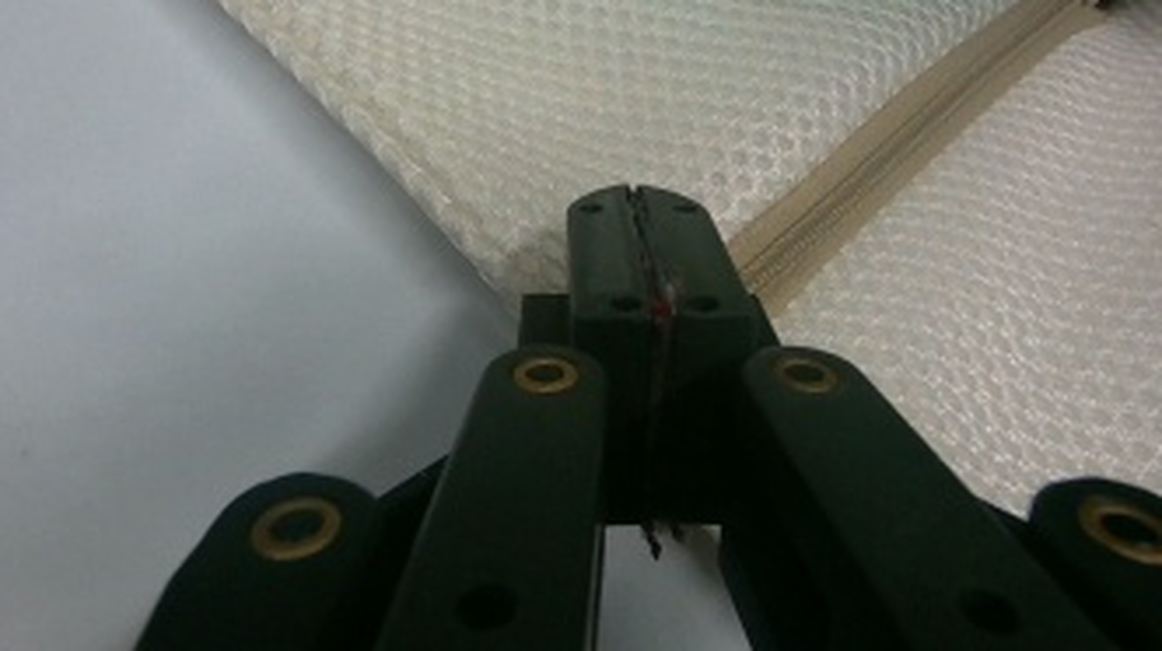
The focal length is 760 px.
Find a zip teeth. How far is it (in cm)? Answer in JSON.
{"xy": [789, 239], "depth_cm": 10.9}
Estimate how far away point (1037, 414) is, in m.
0.103
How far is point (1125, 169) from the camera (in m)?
0.143
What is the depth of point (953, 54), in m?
0.152
